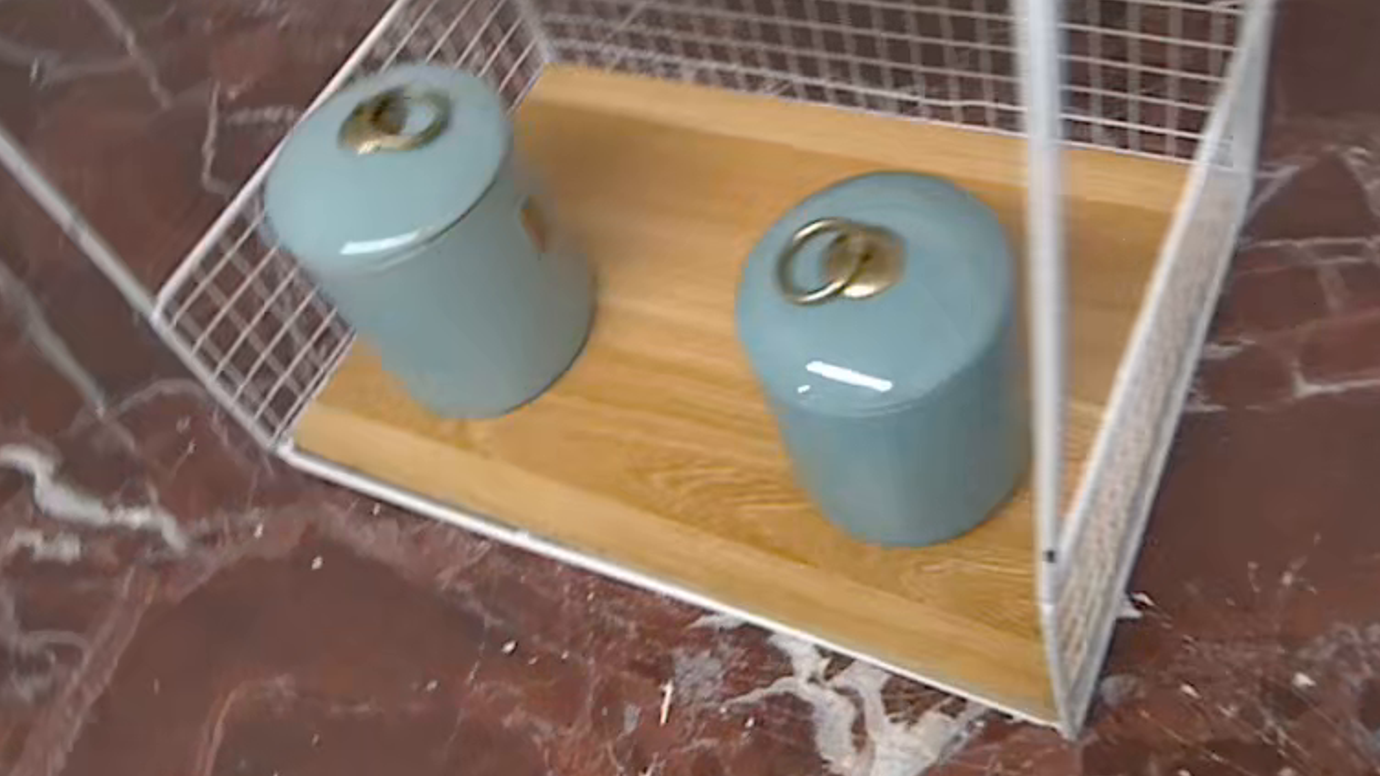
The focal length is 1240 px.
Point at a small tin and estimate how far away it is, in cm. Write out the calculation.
Position in the image: (404, 206)
Edges: (347, 319), (522, 167)
Size in the image = sqrt((522 - 347)^2 + (319 - 167)^2) = 232 px
Physical size: about 7.1 cm
Distance = focal length * physical size / size in the image = 1240 * 7.1 / 232 = 37.9 cm
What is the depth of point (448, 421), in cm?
44.0
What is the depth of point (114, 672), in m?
0.424
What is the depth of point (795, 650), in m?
0.375
